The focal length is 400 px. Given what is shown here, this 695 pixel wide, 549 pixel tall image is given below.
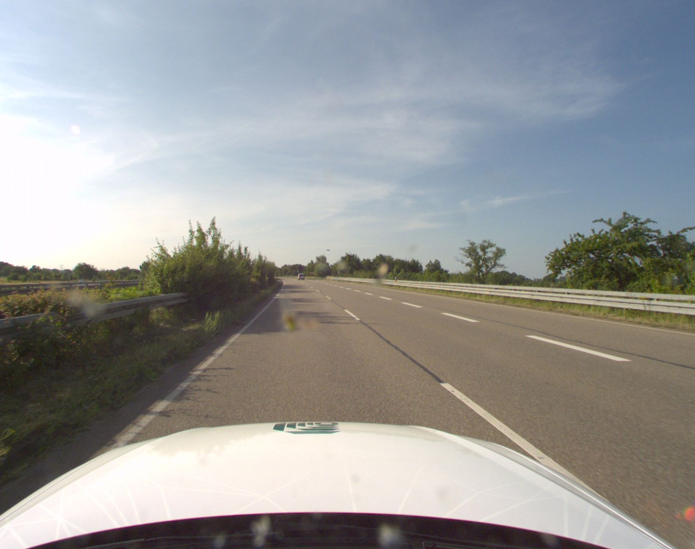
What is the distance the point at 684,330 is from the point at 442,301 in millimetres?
13044

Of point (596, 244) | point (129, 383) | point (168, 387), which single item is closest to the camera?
point (129, 383)

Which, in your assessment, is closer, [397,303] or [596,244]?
[397,303]

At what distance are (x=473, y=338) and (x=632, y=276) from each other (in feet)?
98.6

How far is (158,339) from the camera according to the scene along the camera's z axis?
7844 mm

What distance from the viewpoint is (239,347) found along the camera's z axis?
8.52 metres

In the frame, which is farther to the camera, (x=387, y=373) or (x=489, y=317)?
(x=489, y=317)

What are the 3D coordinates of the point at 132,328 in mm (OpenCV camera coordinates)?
(-4472, 1117, 7733)

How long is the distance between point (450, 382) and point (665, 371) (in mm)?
3736

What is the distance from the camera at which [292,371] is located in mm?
6300

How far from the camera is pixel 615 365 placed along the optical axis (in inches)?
288

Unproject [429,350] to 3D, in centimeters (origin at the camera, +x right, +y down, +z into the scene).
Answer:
(160, 152, 827)

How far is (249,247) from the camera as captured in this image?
27.6m

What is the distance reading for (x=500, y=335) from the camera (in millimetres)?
10805

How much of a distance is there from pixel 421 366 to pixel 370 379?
1352 mm

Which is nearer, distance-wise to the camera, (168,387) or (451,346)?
(168,387)

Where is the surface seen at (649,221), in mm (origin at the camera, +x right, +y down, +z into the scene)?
(21600, -3827, 31665)

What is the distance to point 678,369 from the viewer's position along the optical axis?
23.1 ft

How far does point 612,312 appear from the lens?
48.3 feet

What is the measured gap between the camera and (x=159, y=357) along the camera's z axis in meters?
6.21

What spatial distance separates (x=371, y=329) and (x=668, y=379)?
254 inches

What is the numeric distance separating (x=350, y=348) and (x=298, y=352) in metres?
1.17

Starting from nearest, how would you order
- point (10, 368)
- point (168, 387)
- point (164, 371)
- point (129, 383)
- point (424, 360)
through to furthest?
point (10, 368), point (129, 383), point (168, 387), point (164, 371), point (424, 360)
